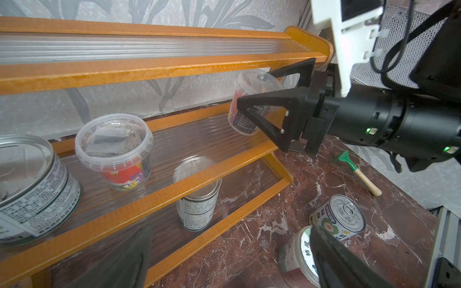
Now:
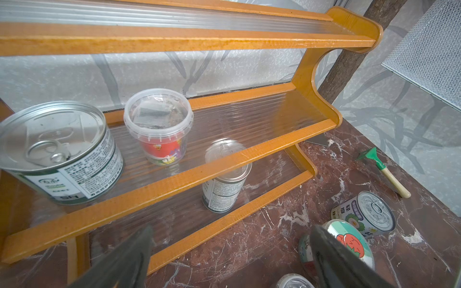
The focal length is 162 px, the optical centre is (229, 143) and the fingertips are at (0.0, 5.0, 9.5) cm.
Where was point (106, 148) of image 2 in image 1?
[54, 182]
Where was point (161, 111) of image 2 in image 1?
[118, 137]
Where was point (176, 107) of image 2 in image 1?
[134, 131]
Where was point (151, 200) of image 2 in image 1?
[110, 230]
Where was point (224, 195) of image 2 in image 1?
[196, 213]
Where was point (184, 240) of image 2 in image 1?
[158, 265]
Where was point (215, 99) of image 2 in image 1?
[189, 115]
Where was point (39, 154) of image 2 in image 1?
out of view
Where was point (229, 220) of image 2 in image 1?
[206, 238]
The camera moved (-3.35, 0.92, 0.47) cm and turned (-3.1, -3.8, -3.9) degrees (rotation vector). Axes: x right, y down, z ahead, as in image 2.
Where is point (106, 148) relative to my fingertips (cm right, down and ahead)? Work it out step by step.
Match in image 1: (54, 182)
Lens distortion: small
Corrected for the turn = (54, 182) rotated by (3.1, 3.8, 3.9) degrees = (75, 160)
Parallax in x = 75 − 106 = -31 px
Pixels from centre = 75 − 229 = -154 px
Depth = (focal length × move right − pixels from centre × move ahead) / parallax = (162 × (-3.35) − (-154) × 0.47) / (-31) = (-542.7 − (-72.38)) / (-31) = -470.32 / (-31) = 15.2 cm
Right of the camera = (x − centre x) × depth / focal length = (106 − 229) × 15.2 / 162 = -11.5 cm
Down from the camera = (y − centre y) × depth / focal length = (148 − 143) × 15.2 / 162 = 0.5 cm
Offset = (right, down, depth) − fingertips = (-11.5, 0.5, 15.2) − (0.0, 5.0, 9.5) = (-11.5, -4.5, 5.7) cm
If I closed now, would that point be between the fingertips? no
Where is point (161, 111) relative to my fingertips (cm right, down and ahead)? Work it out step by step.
Match in image 1: (118, 137)
Lens distortion: small
Corrected for the turn = (118, 137) rotated by (3.1, 3.8, 3.9) degrees = (134, 122)
Parallax in x = 134 − 161 = -27 px
Pixels from centre = 134 − 229 = -95 px
Depth = (focal length × move right − pixels from centre × move ahead) / parallax = (162 × (-3.35) − (-95) × 0.47) / (-27) = (-542.7 − (-44.65)) / (-27) = -498.05 / (-27) = 18.4 cm
Right of the camera ≈ -7.7 cm
Down from the camera ≈ -3.3 cm
Offset = (right, down, depth) − fingertips = (-7.7, -3.3, 18.4) − (0.0, 5.0, 9.5) = (-7.7, -8.3, 8.9) cm
If I closed now, would that point be between the fingertips? no
